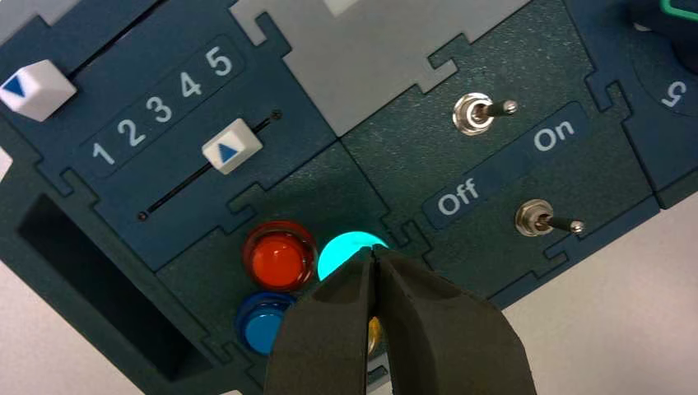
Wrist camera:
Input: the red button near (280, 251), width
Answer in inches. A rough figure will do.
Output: 1 inch.
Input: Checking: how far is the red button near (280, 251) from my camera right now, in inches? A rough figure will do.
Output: 6 inches.
